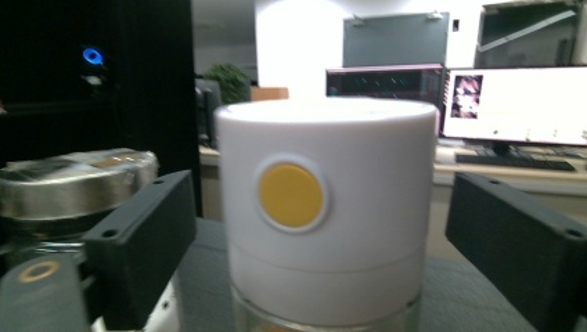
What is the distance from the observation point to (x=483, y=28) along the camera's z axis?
2637 mm

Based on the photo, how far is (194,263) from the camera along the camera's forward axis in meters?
0.535

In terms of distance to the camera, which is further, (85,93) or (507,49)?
(507,49)

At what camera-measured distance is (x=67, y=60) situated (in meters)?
1.198

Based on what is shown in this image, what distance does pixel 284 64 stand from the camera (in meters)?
3.575

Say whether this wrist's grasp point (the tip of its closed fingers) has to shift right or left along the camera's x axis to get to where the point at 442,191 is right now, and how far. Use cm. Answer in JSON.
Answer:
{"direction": "right", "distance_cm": 64.2}

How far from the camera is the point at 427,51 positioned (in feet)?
9.261

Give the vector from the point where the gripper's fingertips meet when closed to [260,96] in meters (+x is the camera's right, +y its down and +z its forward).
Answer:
(-0.427, -0.916, 3.826)

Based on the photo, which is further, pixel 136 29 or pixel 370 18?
pixel 370 18

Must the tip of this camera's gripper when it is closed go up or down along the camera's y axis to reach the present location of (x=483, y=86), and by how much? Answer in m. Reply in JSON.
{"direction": "up", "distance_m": 0.388}

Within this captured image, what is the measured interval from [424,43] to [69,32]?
9.001ft

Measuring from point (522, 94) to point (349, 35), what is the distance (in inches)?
80.92

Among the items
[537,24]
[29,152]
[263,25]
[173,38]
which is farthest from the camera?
[263,25]

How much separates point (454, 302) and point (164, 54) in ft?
4.593

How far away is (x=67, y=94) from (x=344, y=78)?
1.304 metres

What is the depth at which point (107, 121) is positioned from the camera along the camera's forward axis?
136.3 cm

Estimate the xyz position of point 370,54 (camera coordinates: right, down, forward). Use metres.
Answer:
(0.780, -1.124, 3.038)

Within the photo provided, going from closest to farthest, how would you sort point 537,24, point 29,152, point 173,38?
point 29,152, point 173,38, point 537,24

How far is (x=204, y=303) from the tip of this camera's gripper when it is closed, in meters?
0.402

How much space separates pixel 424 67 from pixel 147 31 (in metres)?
1.330

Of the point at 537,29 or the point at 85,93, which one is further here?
the point at 537,29

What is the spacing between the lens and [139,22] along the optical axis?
1.266m

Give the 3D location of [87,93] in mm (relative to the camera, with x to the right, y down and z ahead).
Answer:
(-883, -312, 1289)

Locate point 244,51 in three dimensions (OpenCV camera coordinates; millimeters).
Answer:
(-613, -1436, 3789)

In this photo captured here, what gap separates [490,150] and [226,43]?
10.952 ft

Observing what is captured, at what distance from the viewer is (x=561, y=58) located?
2450 millimetres

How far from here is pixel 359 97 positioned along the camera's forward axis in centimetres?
168.4
